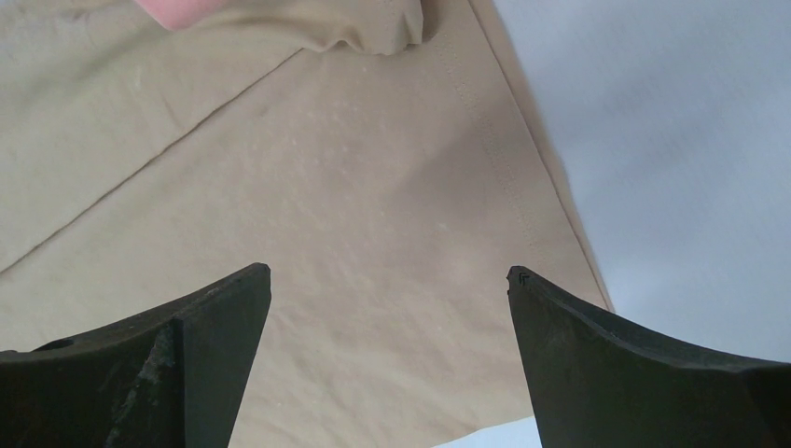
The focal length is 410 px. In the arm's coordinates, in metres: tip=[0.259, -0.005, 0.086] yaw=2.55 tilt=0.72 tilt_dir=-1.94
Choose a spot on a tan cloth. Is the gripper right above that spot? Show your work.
Tan cloth: at (361, 177)
Going straight down, the gripper lands at: (420, 231)
Offset right in the picture ≈ -0.034 m
Offset up in the picture ≈ 0.030 m
Picture right, in the arm's axes = (cos(yaw), sin(yaw)) = (cos(2.55), sin(2.55)) = (-0.830, 0.558)
Picture up, in the arm's axes = (-sin(yaw), cos(yaw)) = (-0.558, -0.830)
Move = offset right * picture right + offset up * picture up = -0.034 * (-0.830, 0.558) + 0.030 * (-0.558, -0.830) = (0.011, -0.044) m
Target = tip + move = (0.259, -0.005) + (0.011, -0.044) = (0.270, -0.049) m
Distance to move = sqrt(0.011^2 + (-0.044)^2) = 0.045 m
Lined up (within 0.02 m)? 0.045 >= 0.02, so no
